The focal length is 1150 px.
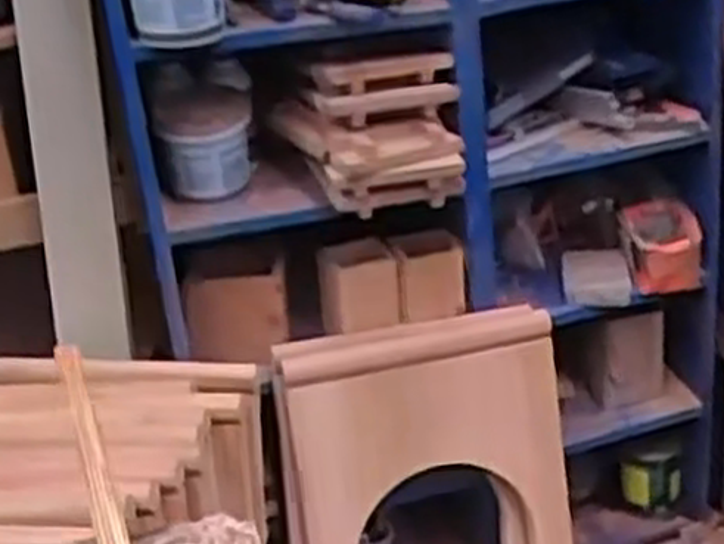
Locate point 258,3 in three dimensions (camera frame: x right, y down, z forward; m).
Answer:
(-0.128, -0.335, 1.429)

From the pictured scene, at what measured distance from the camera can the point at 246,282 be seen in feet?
5.05

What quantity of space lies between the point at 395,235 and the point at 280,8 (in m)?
0.35

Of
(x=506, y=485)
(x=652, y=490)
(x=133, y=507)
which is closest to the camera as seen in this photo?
(x=133, y=507)

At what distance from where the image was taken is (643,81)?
162.3cm

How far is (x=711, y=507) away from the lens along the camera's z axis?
1935 mm

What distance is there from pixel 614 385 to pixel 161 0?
0.92 m

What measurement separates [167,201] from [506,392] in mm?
522

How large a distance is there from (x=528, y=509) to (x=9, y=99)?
2.922 ft

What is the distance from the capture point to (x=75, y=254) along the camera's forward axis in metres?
1.59

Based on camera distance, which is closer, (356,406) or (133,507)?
(133,507)

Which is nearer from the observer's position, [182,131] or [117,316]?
[182,131]

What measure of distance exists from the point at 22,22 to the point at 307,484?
703 millimetres

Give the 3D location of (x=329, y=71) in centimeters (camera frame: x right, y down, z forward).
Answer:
(-4.0, -24.9, 141.7)

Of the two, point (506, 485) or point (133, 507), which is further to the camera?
point (506, 485)

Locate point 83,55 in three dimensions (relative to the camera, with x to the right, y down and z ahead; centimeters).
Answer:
(-34.8, -27.2, 145.6)

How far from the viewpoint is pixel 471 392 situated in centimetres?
156.0

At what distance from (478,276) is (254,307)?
32.1 cm

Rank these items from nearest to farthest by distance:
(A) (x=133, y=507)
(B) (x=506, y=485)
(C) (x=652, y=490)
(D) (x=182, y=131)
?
(A) (x=133, y=507)
(D) (x=182, y=131)
(B) (x=506, y=485)
(C) (x=652, y=490)

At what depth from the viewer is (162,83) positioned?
150.4cm

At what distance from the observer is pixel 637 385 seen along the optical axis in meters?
1.77

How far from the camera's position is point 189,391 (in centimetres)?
145.5

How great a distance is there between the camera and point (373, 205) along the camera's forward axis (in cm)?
140.6
